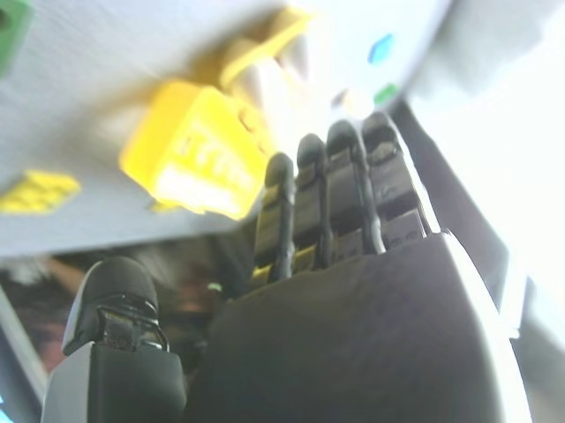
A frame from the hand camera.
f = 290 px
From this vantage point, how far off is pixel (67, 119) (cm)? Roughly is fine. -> 19 cm.
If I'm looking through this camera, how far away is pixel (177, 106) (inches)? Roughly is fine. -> 8 in.
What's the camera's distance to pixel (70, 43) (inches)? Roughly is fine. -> 6 in.
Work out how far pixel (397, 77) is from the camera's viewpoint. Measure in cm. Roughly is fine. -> 53 cm.
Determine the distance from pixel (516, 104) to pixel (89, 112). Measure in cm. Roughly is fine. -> 62 cm.
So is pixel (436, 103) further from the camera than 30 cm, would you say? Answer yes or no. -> Yes.
